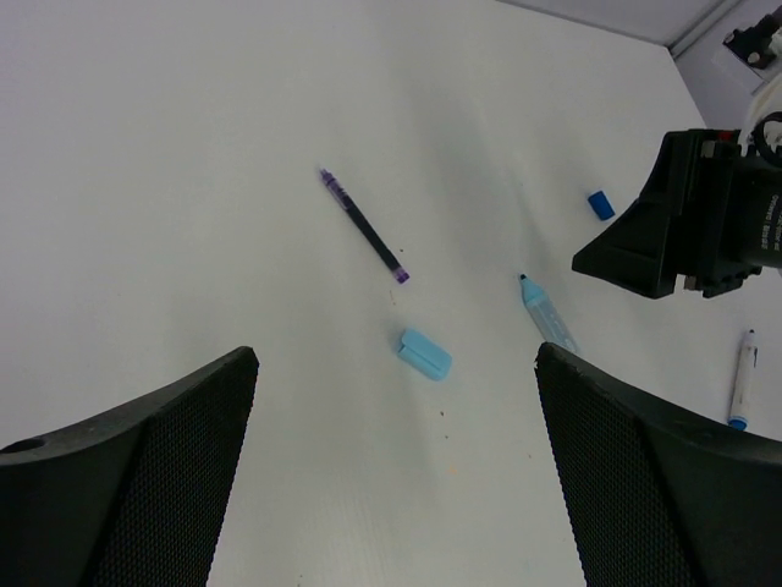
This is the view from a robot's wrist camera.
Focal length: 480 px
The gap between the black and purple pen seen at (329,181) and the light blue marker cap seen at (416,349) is 2 inches.
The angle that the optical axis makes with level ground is 58°.
